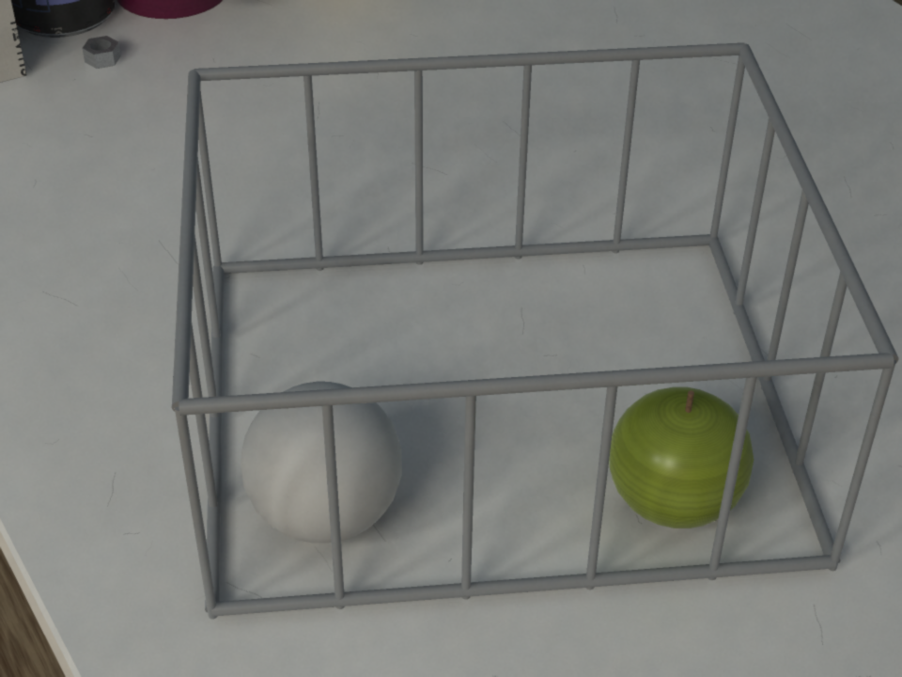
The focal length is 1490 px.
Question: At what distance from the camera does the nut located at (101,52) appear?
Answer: around 89.6 cm

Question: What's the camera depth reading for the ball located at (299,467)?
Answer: around 58.4 cm

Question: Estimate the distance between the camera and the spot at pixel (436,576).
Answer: around 61.5 cm

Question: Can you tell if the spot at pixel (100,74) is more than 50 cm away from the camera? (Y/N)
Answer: Y

